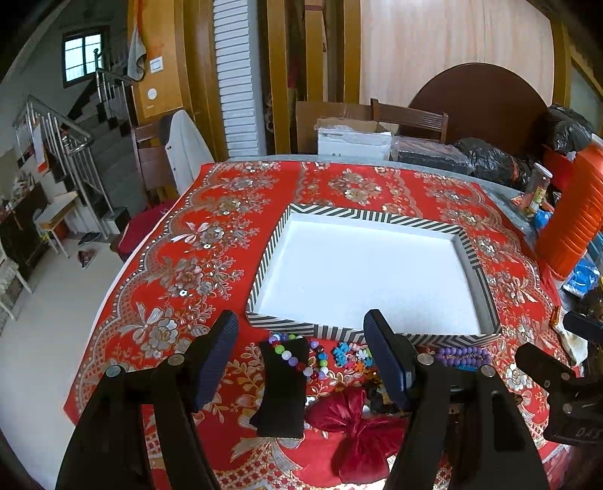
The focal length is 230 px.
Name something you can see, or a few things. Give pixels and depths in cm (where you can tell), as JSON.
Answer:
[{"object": "orange ribbed jug", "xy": [573, 226]}, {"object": "shallow striped box", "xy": [290, 328], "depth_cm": 24.9}, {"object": "multicoloured bead bracelet", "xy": [302, 360]}, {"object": "black stand", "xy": [281, 392], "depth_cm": 19.4}, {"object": "red bow", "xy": [358, 422], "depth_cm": 17.1}]

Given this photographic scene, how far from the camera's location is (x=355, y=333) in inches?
9.17

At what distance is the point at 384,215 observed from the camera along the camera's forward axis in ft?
1.248

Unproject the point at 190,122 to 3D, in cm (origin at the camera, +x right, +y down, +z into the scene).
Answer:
(-55.0, -64.4, 91.2)

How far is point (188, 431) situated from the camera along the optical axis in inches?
1.73

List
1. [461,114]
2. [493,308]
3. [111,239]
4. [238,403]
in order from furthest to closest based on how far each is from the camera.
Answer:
[111,239]
[461,114]
[493,308]
[238,403]

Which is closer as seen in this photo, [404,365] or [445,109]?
[404,365]

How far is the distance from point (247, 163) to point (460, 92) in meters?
1.159

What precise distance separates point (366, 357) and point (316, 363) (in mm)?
57

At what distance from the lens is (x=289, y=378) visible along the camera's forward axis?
20.2 centimetres

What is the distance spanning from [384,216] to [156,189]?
137.0cm

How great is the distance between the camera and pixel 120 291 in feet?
1.010

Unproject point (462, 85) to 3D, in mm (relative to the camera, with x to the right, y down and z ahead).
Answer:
(845, -885, 750)

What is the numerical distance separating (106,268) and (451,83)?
2.607 metres

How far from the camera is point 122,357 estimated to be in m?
0.225

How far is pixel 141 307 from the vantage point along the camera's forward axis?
0.288 meters

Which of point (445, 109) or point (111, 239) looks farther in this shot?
point (111, 239)

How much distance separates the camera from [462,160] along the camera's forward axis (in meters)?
0.654
